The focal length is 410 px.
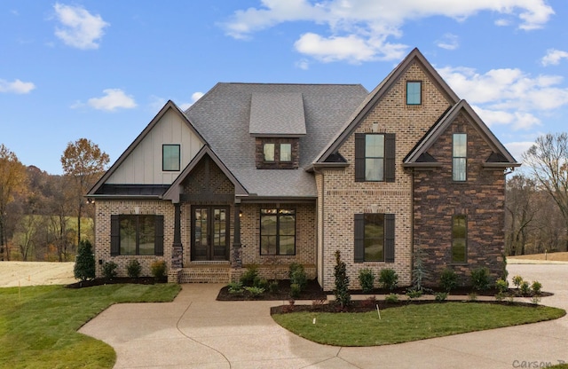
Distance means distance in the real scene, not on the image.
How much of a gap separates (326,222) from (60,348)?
8980 mm

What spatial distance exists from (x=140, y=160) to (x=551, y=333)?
1542cm

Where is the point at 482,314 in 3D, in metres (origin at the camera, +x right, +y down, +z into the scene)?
(5.45, 3.57, 11.32)

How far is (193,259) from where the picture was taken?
58.4ft

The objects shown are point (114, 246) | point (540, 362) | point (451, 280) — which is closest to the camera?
point (540, 362)

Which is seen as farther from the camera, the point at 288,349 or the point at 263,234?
the point at 263,234

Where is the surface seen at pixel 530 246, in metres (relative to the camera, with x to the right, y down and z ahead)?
(28.16, 7.05, 47.09)

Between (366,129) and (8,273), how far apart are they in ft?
61.5

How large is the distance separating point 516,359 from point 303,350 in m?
4.21

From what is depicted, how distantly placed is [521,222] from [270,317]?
141ft

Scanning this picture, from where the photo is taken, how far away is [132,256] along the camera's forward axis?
1741 centimetres

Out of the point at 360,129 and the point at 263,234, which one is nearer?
the point at 360,129

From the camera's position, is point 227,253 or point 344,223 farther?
point 227,253

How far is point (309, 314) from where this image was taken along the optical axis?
11445 millimetres

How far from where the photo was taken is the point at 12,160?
3659 cm

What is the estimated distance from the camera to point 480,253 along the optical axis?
48.7 ft

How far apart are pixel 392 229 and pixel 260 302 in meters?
5.44

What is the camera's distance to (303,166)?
18.3 metres

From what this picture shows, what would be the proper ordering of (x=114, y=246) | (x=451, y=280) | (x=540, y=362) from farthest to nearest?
(x=114, y=246)
(x=451, y=280)
(x=540, y=362)

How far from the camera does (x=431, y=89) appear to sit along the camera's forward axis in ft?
49.9

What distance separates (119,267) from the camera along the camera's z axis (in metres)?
17.3

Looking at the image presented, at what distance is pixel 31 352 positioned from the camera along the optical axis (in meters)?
8.76

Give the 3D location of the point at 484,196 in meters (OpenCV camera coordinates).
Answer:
(7.25, 0.43, 14.91)
